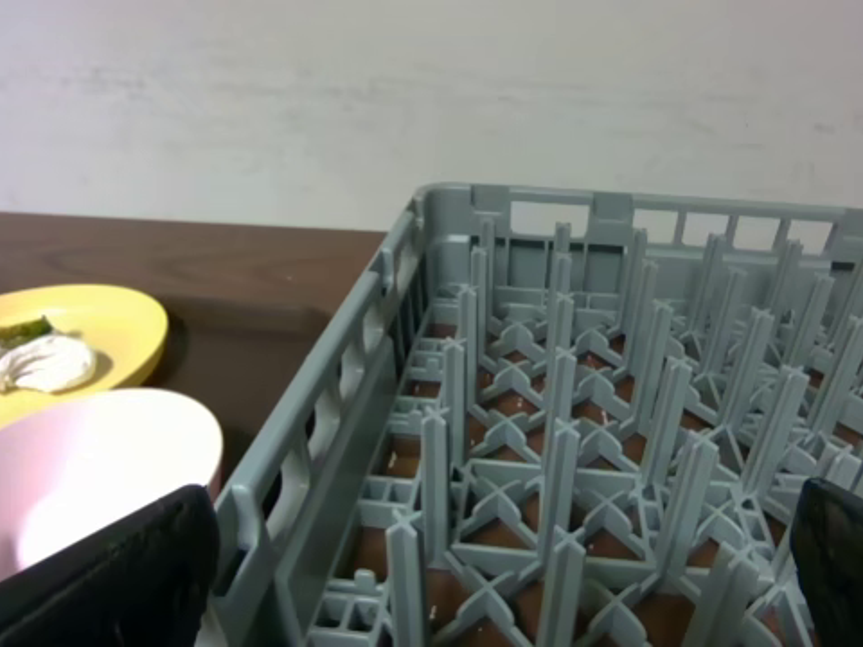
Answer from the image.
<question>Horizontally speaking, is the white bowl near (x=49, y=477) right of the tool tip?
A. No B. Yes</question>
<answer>A.</answer>
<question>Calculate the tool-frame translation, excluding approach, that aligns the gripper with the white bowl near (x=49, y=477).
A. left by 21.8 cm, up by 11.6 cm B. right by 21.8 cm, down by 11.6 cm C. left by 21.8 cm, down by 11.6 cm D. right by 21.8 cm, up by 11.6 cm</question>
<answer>C.</answer>
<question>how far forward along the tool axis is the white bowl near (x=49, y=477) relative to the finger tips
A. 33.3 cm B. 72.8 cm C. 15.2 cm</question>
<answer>C.</answer>
